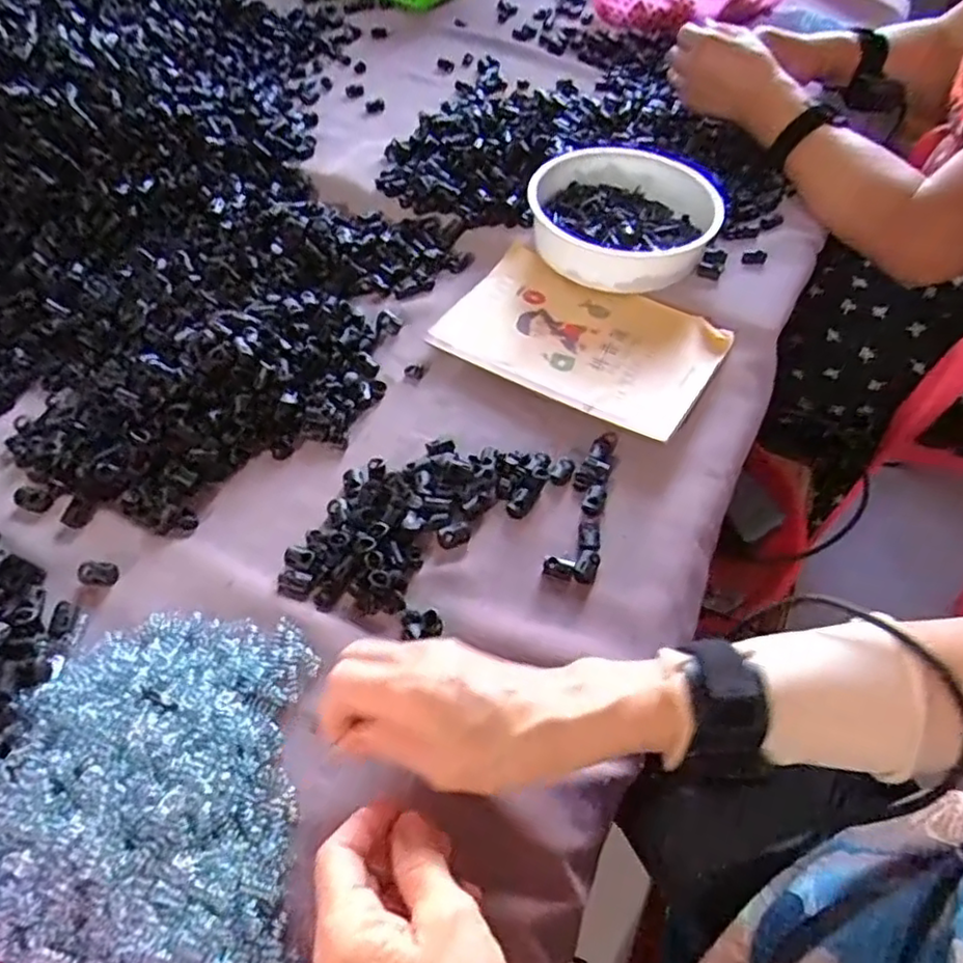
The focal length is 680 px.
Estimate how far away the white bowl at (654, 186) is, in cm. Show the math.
Edge pixels: (532, 219), (724, 219)
True span ≈ 17.0 cm
Span in pixels = 724 - 532 = 192 px
Depth = focal length × true span / span in pixels = 680 × 17.0 / 192 = 60.2 cm
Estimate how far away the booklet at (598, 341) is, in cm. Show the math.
Edge pixels: (464, 295), (701, 394)
True span ≈ 20.5 cm
Span in pixels = √((701 - 464)² + (394 - 295)²) = 257 px
Depth = focal length × true span / span in pixels = 680 × 20.5 / 257 = 54.2 cm
